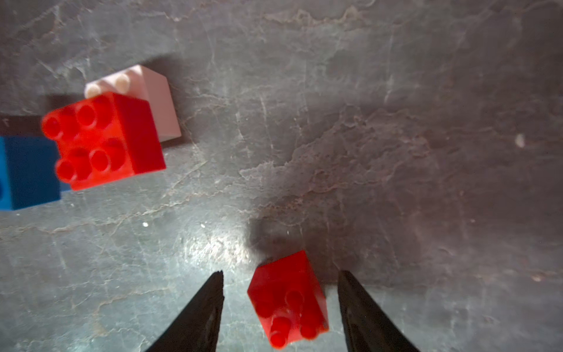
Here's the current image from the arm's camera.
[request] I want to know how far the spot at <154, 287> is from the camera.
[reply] Roughly 13.0 cm
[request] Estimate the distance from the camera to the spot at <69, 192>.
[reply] Roughly 13.0 cm
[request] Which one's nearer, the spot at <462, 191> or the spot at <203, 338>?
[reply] The spot at <203, 338>
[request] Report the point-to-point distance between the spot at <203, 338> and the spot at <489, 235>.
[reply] Roughly 14.0 cm
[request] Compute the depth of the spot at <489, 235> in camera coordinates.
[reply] Roughly 9.9 cm
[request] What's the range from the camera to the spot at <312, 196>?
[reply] Roughly 10.9 cm
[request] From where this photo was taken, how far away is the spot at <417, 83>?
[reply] Roughly 9.5 cm
